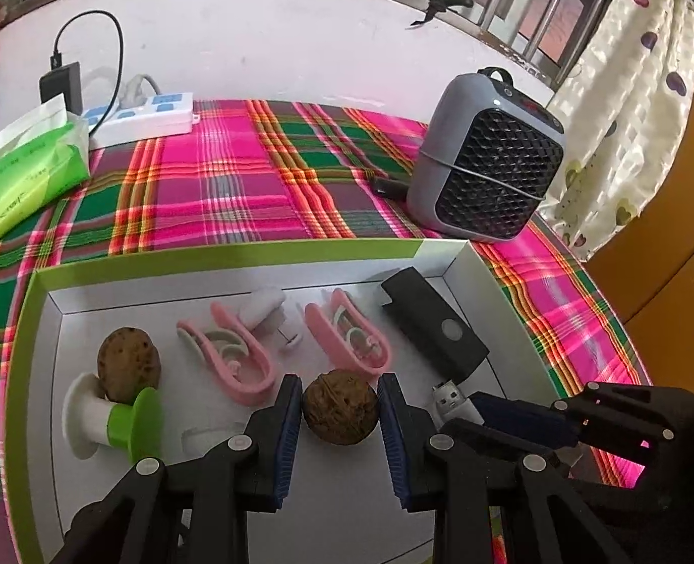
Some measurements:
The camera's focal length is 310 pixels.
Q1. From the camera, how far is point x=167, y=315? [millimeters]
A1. Approx. 132 millimeters

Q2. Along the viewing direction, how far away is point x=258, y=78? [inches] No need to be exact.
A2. Approx. 14 inches

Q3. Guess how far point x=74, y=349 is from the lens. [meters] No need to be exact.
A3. Approx. 0.10 meters

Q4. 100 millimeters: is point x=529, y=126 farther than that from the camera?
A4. Yes

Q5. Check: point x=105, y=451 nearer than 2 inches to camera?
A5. No

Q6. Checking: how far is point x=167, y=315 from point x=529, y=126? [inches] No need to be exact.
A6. Approx. 10 inches

